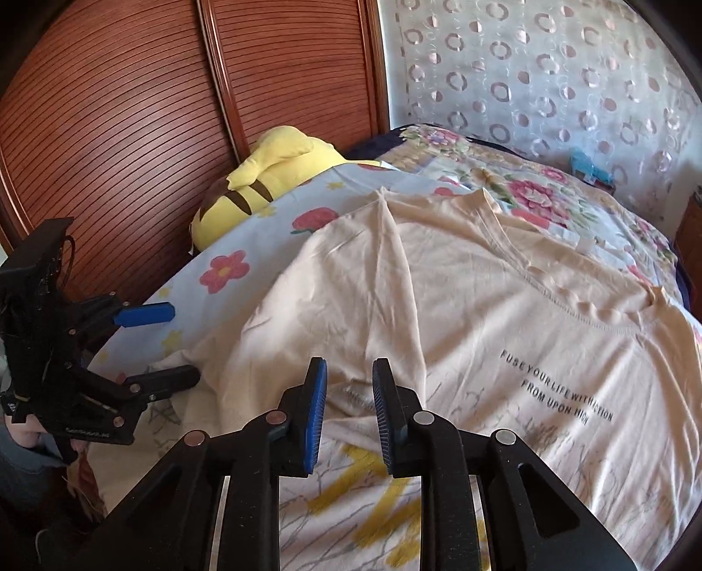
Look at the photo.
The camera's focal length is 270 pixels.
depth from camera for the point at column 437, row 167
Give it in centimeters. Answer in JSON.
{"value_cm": 84.2}
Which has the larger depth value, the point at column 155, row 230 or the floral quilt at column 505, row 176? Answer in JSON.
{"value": "floral quilt at column 505, row 176"}
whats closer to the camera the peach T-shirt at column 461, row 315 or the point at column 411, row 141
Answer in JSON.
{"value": "peach T-shirt at column 461, row 315"}
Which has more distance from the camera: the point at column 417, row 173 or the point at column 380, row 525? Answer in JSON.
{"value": "point at column 417, row 173"}
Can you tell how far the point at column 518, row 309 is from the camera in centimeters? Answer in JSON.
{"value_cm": 13.6}
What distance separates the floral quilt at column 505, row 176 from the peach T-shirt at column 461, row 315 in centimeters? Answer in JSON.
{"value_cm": 95.9}
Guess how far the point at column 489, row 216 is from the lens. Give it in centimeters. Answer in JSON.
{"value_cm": 19.0}
